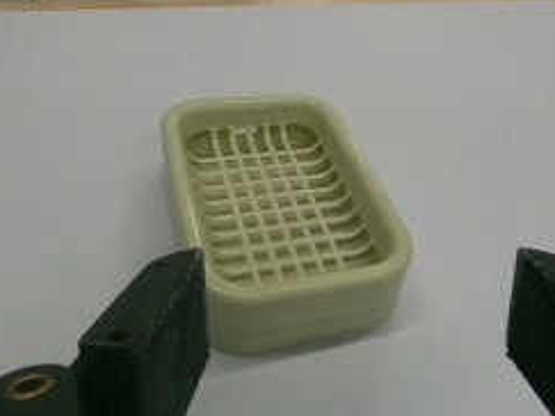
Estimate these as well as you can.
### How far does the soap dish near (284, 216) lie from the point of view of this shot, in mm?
Around 217 mm.

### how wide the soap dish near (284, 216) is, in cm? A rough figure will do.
Around 9 cm.

